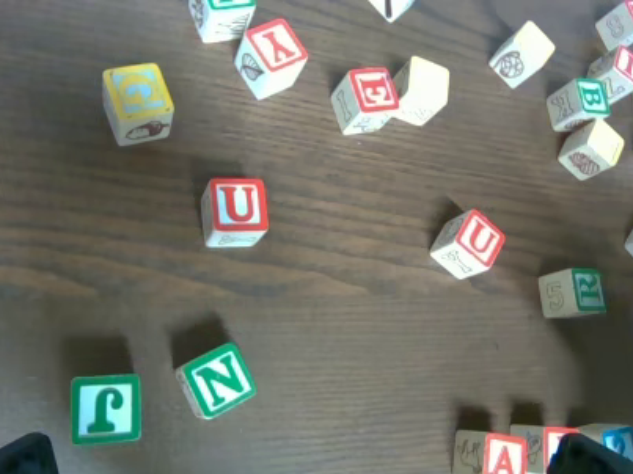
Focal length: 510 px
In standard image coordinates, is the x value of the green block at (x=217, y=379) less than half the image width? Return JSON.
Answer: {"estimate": "yes"}
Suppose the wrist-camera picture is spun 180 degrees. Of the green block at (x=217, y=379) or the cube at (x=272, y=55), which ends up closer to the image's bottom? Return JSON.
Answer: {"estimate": "the cube"}
